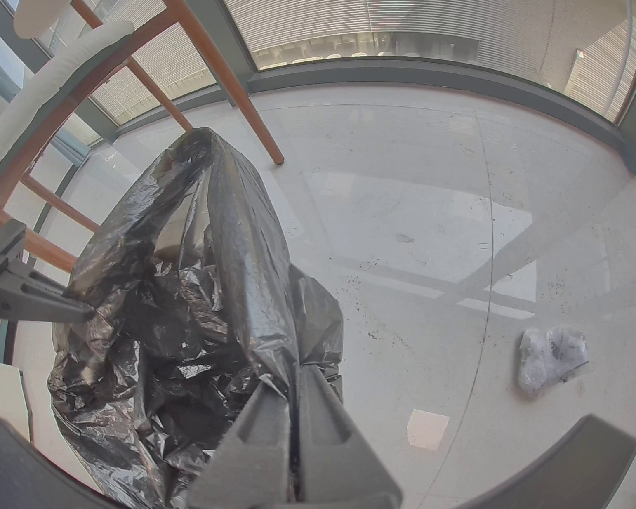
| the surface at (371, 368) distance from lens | 299 mm |
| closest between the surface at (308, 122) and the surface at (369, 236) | the surface at (369, 236) |
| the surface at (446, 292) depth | 319 mm |
